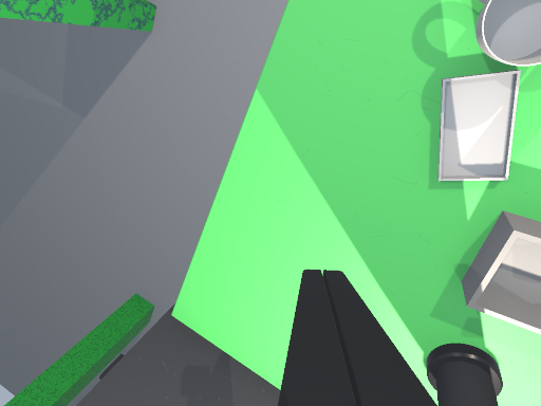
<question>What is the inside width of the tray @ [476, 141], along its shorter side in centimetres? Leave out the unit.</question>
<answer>6.0</answer>
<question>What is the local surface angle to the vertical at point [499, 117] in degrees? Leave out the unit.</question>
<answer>90</answer>
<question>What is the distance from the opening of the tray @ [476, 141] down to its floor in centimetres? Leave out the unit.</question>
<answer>1.1</answer>
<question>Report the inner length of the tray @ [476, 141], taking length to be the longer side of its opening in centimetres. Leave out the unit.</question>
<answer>10.3</answer>
